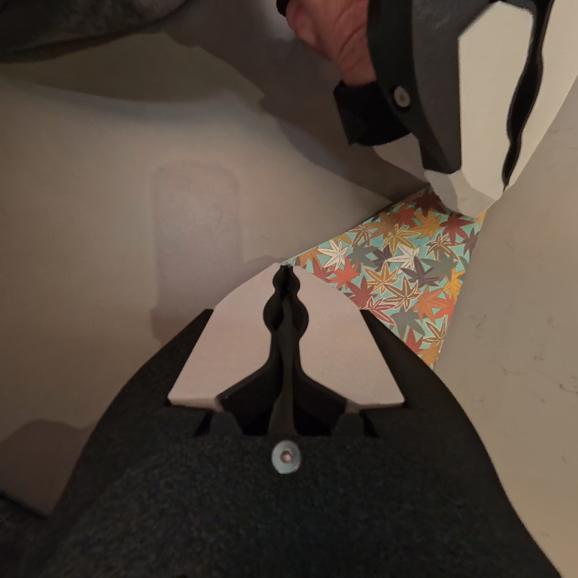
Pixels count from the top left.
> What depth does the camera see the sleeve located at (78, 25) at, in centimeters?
13.2 cm
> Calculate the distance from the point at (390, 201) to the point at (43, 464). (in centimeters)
26.5 cm
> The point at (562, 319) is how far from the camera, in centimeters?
15.0 cm
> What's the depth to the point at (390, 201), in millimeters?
149 mm
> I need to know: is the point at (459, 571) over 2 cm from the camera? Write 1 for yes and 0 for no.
1
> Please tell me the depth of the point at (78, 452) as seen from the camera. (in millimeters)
147 mm
